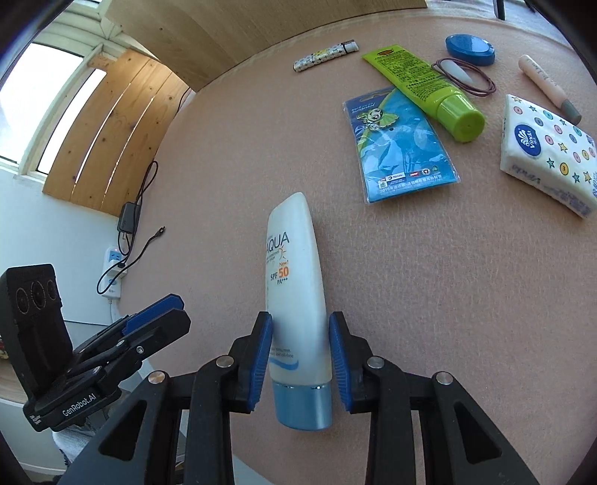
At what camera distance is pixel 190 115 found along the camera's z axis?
0.393 meters

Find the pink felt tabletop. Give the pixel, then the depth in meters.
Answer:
[430,279], 0.111 meters

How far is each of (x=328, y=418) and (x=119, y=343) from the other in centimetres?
12.9

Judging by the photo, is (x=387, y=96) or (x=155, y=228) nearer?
(x=387, y=96)

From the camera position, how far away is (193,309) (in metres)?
0.222

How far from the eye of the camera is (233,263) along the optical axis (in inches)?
7.78

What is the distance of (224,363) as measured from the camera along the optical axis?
7.7 centimetres

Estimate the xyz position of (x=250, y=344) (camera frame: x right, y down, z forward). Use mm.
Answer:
(-20, 36, 91)

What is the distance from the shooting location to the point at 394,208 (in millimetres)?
129

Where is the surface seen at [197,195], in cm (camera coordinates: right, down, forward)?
(-12.9, -8.1, 26.5)

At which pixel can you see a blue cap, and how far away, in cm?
(303, 407), 10.1 cm

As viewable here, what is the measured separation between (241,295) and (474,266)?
16.8 centimetres

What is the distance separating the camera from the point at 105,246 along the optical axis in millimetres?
408

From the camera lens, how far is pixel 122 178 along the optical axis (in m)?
0.416

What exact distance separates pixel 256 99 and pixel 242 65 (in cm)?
19.7

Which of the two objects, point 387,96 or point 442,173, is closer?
point 442,173

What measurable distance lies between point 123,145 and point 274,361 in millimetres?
610

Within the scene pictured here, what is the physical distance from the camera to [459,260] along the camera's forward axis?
0.336 feet

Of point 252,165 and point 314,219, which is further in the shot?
point 252,165
